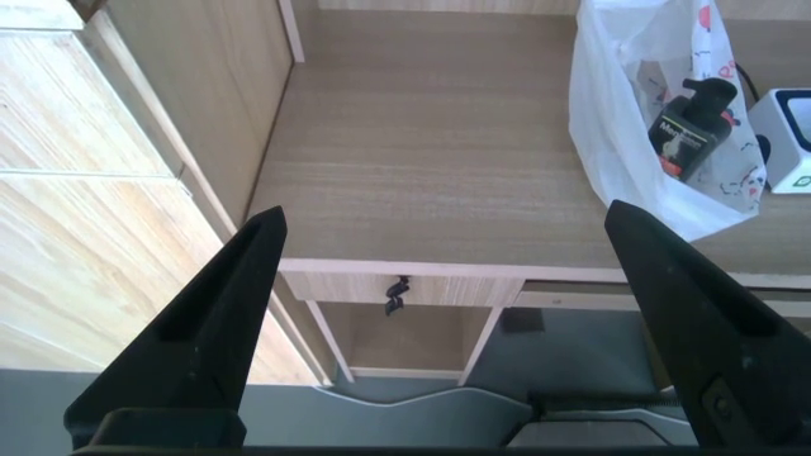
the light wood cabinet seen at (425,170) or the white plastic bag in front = the light wood cabinet
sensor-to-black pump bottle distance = 42.4 centimeters
